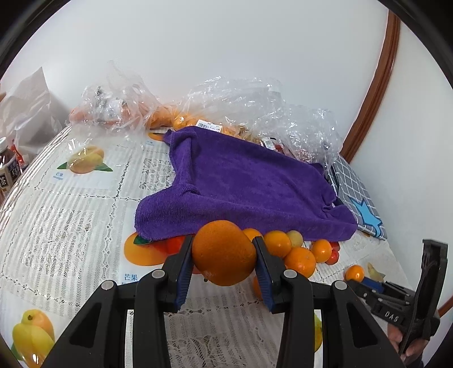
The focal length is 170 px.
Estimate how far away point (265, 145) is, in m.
0.398
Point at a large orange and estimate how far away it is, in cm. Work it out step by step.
Position in the image: (224, 254)
Edges: (200, 272), (245, 234)
Span in the image = sqrt((245 - 200)^2 + (272 - 234)^2) = 59 px
Physical span ≈ 3.6 cm
Distance from the camera = focal length * physical span / span in the image = 170 * 3.6 / 59 = 10.4 cm
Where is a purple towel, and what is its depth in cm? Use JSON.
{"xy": [244, 183], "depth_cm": 28.2}
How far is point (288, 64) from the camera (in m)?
0.390
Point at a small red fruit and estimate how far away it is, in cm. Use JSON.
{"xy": [334, 257], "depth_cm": 20.1}
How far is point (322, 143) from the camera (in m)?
0.411
